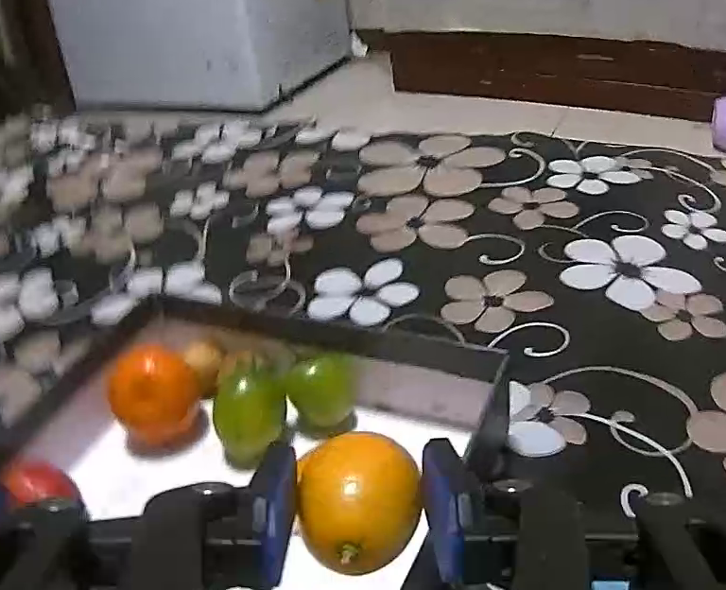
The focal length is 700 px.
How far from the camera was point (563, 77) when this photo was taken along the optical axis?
1.661 m

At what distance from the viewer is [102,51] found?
2019mm

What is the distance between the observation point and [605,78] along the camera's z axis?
1.606 meters

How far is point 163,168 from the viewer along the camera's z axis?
54.7 cm

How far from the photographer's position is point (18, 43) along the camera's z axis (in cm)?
208.4

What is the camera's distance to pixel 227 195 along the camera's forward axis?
1.620 ft

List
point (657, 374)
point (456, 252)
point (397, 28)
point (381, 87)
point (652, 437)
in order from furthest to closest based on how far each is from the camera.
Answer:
point (381, 87) → point (397, 28) → point (456, 252) → point (657, 374) → point (652, 437)

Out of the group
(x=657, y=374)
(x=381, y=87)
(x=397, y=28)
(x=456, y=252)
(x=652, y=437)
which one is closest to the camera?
(x=652, y=437)

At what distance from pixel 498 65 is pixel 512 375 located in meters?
1.590

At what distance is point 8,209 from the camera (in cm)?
53.2

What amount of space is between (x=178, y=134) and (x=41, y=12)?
1.838m

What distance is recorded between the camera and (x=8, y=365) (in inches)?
14.11

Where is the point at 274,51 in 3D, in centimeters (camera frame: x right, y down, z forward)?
(-24.7, -68.4, 188.7)

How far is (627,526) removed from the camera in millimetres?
86

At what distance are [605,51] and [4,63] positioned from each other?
4.537 feet

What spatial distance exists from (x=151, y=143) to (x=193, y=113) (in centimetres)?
148.3

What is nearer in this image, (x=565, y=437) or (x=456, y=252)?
(x=565, y=437)

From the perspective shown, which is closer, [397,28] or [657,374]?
[657,374]

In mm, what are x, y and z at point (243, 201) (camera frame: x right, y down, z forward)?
(-82, -64, 479)

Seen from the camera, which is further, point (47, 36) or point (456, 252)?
point (47, 36)

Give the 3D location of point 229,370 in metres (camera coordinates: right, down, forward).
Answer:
(-0.057, 0.032, 0.296)

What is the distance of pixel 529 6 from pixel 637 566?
5.665 feet

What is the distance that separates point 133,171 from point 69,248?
4.67 inches
